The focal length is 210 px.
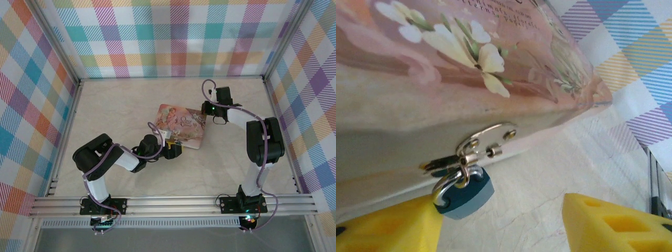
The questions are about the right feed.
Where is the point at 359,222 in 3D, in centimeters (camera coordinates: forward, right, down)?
(6.6, -4.6, 3.1)

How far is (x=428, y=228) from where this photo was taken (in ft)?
0.253

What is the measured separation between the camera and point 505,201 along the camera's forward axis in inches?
6.22

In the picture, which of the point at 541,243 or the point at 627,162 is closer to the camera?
the point at 541,243

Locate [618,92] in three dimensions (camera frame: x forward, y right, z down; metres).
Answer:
(0.566, 0.324, -0.094)

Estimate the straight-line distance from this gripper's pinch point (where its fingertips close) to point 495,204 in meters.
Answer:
0.063

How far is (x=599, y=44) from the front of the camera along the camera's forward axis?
0.557m

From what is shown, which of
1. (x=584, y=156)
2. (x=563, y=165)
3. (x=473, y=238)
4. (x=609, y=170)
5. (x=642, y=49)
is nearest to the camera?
(x=473, y=238)

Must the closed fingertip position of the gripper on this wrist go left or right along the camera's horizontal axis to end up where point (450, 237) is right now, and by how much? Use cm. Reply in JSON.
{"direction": "left", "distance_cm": 3.0}

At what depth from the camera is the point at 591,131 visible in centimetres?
34.4

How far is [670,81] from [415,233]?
63.6cm

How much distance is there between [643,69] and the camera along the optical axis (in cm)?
52.0

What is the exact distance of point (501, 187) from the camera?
0.531ft

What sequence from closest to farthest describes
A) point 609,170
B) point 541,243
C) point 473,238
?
1. point 473,238
2. point 541,243
3. point 609,170

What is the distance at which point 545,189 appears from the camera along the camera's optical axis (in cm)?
19.6

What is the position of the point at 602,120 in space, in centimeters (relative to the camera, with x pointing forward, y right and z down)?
(40.5, 19.9, -1.2)

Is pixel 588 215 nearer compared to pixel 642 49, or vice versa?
pixel 588 215

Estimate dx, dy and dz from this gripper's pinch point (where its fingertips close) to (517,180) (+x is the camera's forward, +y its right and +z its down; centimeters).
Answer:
(8.5, 1.3, 1.1)

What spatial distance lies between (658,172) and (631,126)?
0.440 ft

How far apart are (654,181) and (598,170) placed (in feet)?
0.885

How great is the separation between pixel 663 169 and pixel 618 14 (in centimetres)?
43.1

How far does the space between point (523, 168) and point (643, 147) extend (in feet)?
1.769

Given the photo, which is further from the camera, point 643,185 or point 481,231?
point 643,185

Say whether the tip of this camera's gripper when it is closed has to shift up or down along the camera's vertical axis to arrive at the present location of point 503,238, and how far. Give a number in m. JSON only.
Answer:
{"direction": "down", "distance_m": 0.043}

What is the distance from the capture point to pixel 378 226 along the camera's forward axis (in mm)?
70

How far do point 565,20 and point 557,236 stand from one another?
0.584 meters

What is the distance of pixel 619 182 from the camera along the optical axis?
323mm
